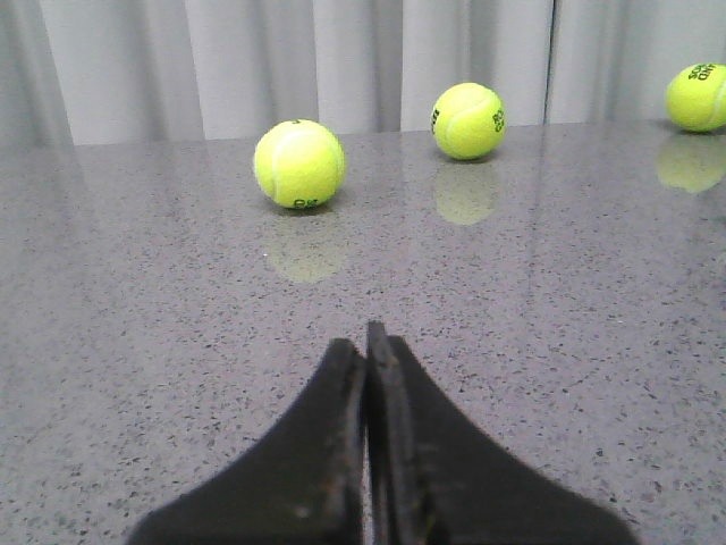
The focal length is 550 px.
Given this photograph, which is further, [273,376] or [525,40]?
[525,40]

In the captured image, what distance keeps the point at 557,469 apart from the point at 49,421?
0.644 ft

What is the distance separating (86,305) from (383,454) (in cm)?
26.9

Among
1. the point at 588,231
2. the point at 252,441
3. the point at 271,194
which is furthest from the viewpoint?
the point at 271,194

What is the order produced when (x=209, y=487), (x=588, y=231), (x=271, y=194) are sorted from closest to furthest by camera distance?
(x=209, y=487)
(x=588, y=231)
(x=271, y=194)

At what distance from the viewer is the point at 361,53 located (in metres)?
0.615

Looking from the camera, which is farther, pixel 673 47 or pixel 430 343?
pixel 673 47

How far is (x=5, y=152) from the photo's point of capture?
2.124 ft

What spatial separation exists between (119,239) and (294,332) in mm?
190

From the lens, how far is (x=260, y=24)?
0.618 meters

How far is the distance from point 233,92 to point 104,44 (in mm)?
144

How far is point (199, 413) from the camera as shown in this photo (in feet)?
0.741

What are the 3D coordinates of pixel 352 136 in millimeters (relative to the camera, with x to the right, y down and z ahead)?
(-13, -125, 632)

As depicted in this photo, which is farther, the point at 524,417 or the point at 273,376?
the point at 273,376

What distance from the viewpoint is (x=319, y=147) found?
400mm

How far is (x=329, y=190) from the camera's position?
0.416m

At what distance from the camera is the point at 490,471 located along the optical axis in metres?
0.068

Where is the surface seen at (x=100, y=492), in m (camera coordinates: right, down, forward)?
(-0.091, 0.084, 0.193)

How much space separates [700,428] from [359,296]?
164 millimetres

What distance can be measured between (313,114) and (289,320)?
413mm

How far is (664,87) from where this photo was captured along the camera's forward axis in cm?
63.3

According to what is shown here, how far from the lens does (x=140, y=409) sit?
23.1cm

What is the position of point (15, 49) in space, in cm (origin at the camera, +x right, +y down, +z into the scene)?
(-39.4, -22.3, 63.3)
